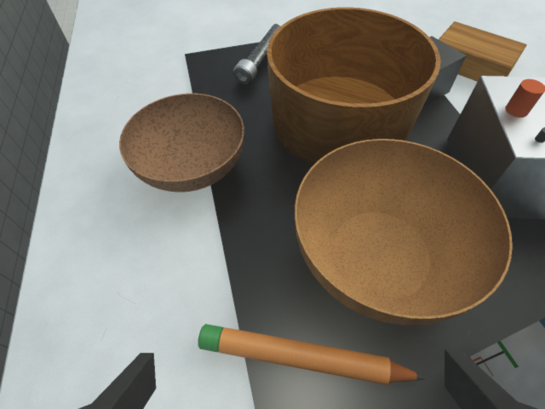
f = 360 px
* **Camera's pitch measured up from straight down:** 35°
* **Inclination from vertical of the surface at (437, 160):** 4°
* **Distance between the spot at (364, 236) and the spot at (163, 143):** 0.162 metres
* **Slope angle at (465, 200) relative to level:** 73°
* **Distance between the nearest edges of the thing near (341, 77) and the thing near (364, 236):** 0.015 metres
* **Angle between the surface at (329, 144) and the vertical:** 3°
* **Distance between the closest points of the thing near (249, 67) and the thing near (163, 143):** 0.059 metres
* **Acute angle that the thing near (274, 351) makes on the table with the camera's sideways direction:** 10°
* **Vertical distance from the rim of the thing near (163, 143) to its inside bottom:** 0.029 metres
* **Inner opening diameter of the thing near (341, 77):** 0.110 metres
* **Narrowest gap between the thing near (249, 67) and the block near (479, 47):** 0.142 metres
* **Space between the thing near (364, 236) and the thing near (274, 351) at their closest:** 0.019 metres
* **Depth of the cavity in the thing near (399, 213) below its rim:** 0.043 metres
